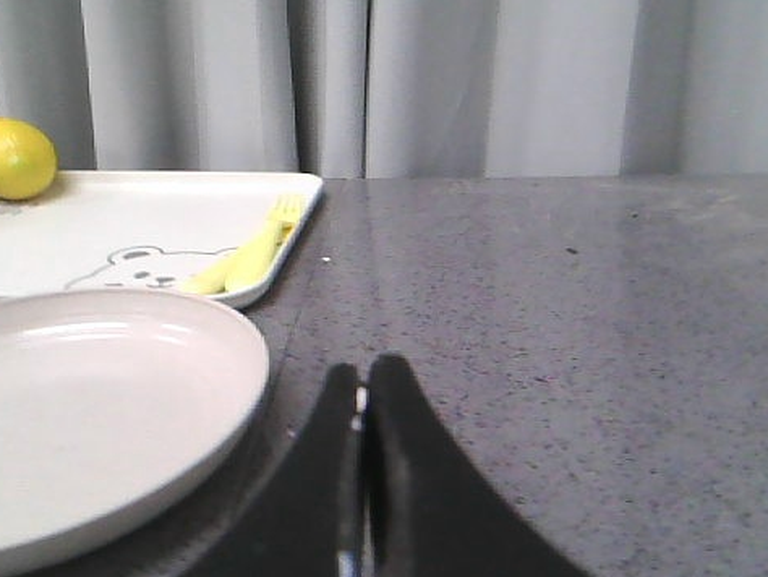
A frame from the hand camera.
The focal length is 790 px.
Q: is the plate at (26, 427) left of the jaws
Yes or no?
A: Yes
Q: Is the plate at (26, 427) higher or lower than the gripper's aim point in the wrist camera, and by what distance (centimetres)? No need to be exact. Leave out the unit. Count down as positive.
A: 14
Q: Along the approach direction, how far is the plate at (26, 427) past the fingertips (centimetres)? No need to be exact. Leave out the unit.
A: 19
